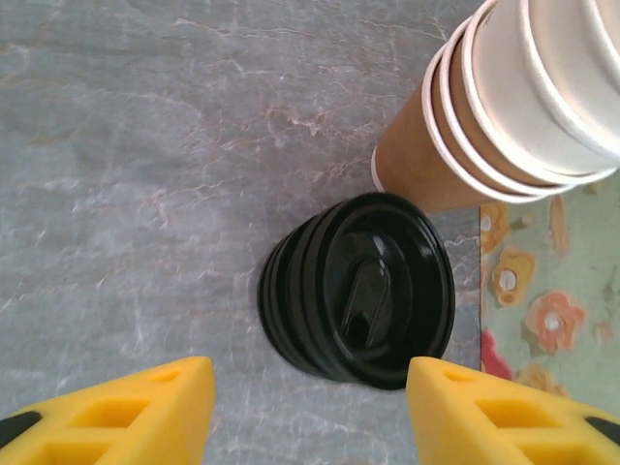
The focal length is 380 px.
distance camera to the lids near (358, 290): 20 centimeters
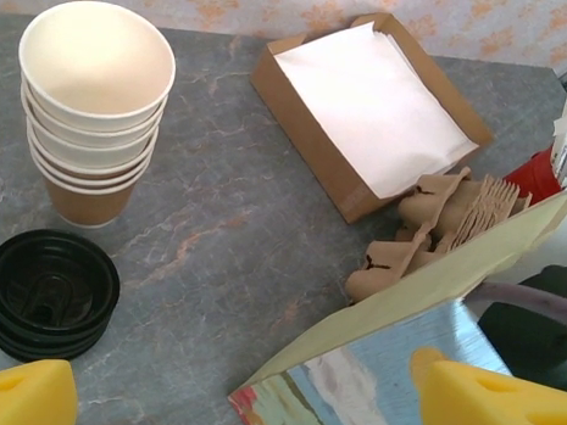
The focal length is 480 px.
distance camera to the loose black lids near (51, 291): 33 centimeters
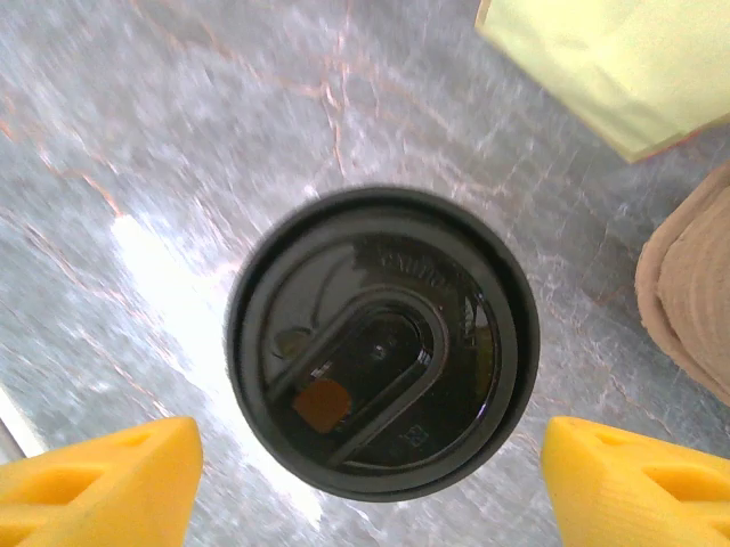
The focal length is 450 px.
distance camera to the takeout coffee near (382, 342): 12 centimeters
